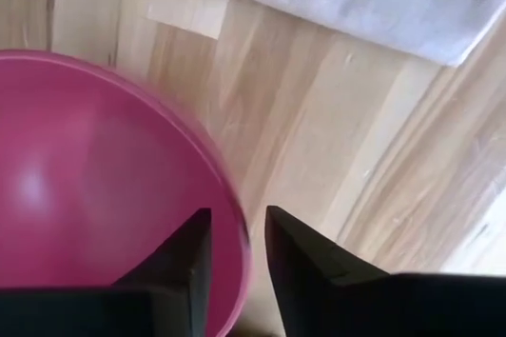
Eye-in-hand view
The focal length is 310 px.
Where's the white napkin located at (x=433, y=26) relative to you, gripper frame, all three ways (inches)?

Right by 3.1 inches; up by 2.6 inches; forward by 1.5 inches.

